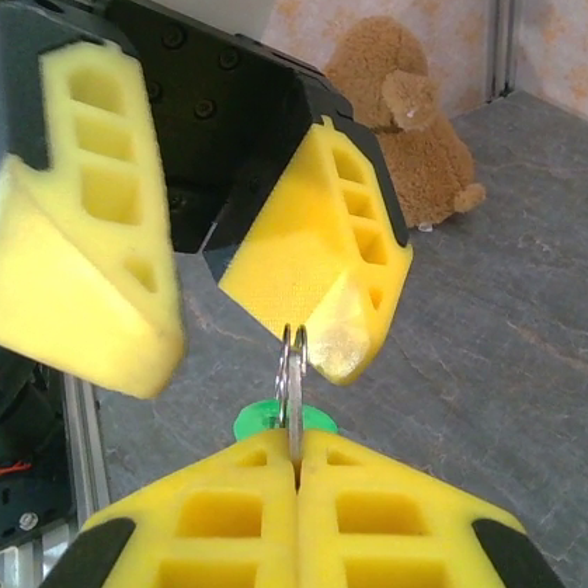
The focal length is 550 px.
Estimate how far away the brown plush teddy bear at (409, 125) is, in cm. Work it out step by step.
Physical size ≈ 22.6 cm
Edge pixels: (355, 25), (455, 210)
Size in pixels = √((455 - 355)² + (210 - 25)²) = 210 px
Depth = focal length × physical size / size in pixels = 550 × 22.6 / 210 = 59.2 cm
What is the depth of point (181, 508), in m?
0.069
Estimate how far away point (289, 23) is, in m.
0.722
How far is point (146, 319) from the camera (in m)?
0.082
